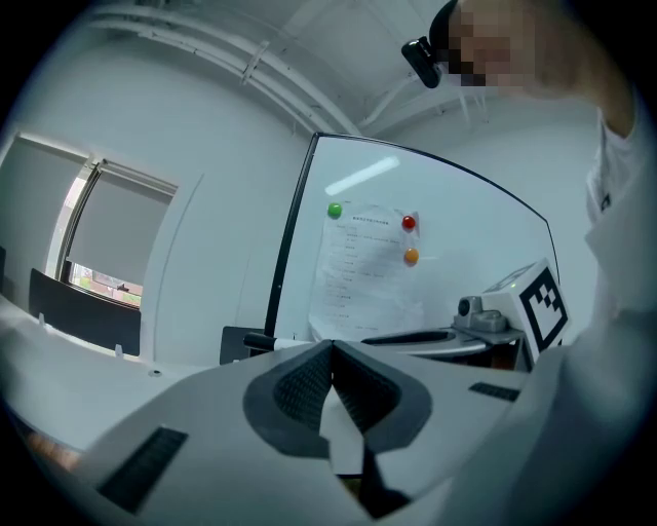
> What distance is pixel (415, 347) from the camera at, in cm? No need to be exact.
11 centimeters
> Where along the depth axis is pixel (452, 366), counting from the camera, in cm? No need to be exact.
5 centimeters
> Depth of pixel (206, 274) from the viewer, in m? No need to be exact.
0.75 meters
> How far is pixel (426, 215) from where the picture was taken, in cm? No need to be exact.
32 centimeters
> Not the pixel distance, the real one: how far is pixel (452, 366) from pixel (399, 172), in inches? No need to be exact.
17 inches
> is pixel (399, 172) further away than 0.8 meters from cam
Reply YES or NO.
NO
